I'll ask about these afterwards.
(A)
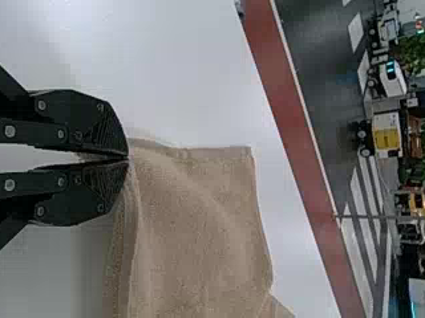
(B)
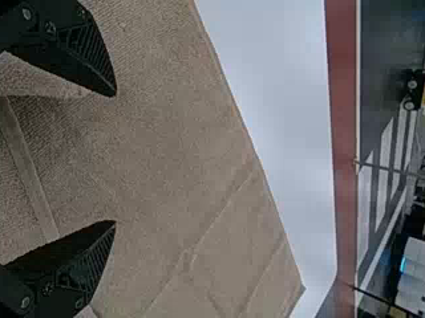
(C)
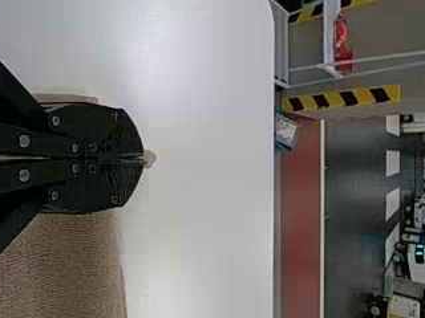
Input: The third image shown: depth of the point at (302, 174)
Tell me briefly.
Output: Approximately 244 centimetres.
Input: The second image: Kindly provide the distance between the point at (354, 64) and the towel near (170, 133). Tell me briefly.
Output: It's about 302 centimetres.
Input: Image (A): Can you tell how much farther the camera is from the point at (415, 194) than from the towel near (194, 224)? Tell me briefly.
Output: Around 668 centimetres deeper.
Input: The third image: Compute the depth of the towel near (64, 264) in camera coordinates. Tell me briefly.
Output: 21 centimetres or so.
